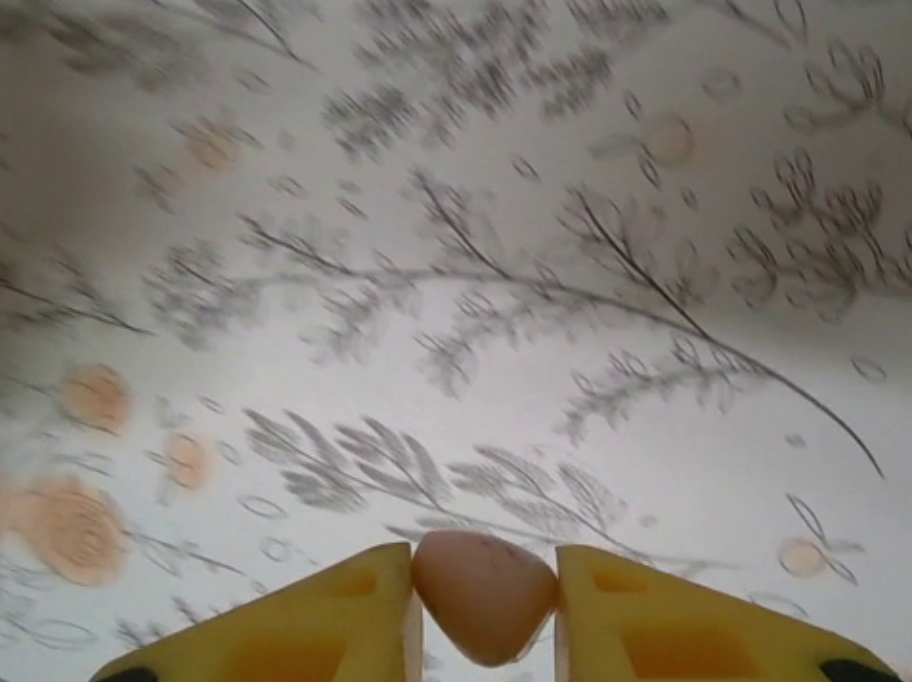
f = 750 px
Any idea how wide the pinched earbud at (482,583) is in mm?
Answer: 17 mm
